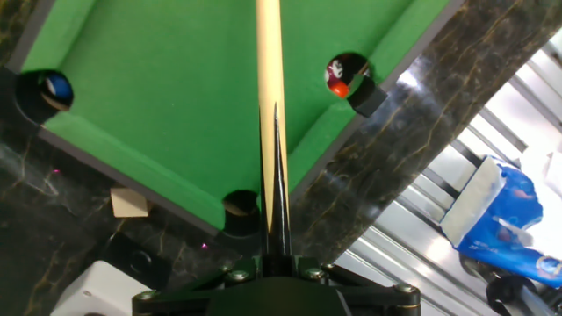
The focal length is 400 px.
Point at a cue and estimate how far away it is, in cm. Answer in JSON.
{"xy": [276, 247], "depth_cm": 16.0}
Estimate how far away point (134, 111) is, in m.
0.30
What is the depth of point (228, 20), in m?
0.28
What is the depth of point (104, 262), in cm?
35.5
